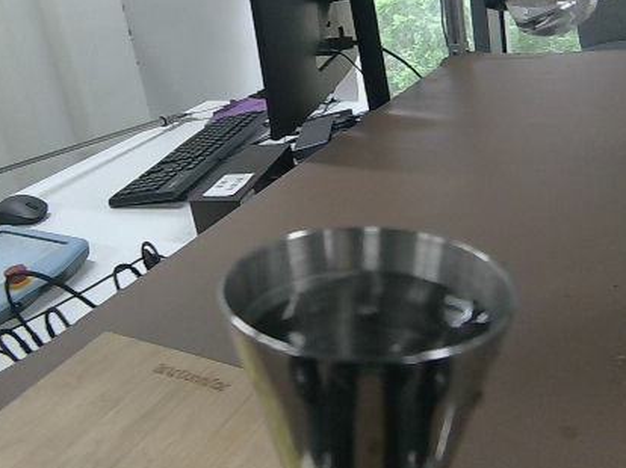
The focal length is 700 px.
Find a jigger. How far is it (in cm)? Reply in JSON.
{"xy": [366, 329], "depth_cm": 12.1}
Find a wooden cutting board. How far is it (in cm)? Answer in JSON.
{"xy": [138, 420], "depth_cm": 48.6}
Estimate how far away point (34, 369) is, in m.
0.59
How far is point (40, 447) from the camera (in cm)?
47.5
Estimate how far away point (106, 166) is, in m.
1.43
